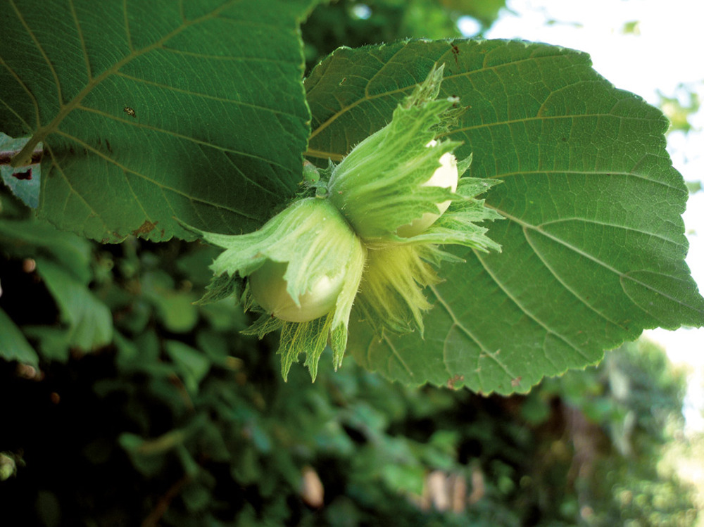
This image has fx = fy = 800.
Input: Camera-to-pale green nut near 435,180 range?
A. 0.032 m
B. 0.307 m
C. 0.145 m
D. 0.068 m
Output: C
